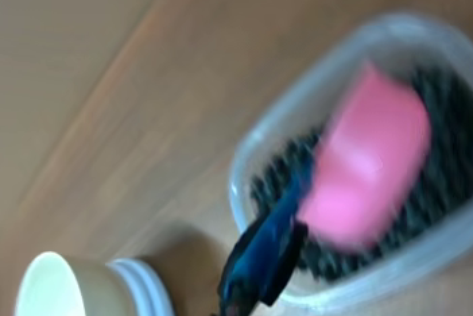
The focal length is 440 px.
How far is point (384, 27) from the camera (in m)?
0.219
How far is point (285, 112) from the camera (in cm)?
26.3
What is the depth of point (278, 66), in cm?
36.4
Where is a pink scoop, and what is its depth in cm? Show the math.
Location: (373, 147)
Edge pixels: (323, 239), (408, 88)
Apparent size = √((408 - 323)² + (239 - 88)²) = 173 px
Real size ≈ 8.8 cm
Depth = focal length · real size / apparent size = 440 · 8.8 / 173 = 22.4 cm
